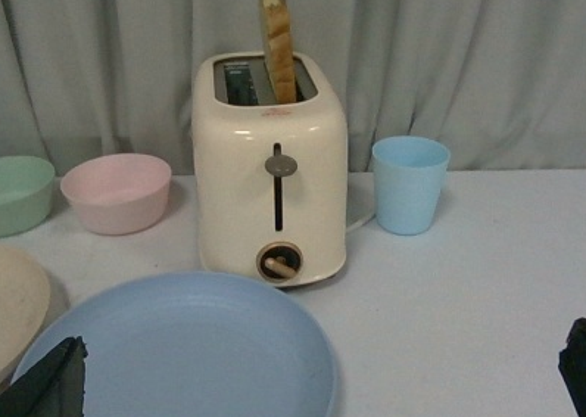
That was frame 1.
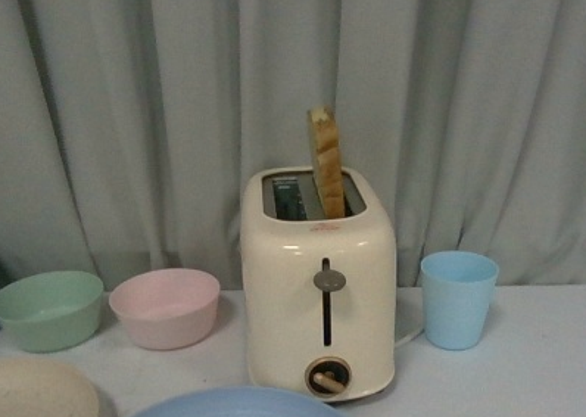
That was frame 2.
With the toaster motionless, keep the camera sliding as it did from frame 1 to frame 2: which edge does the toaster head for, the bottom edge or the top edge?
The bottom edge
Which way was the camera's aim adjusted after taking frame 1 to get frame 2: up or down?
Up
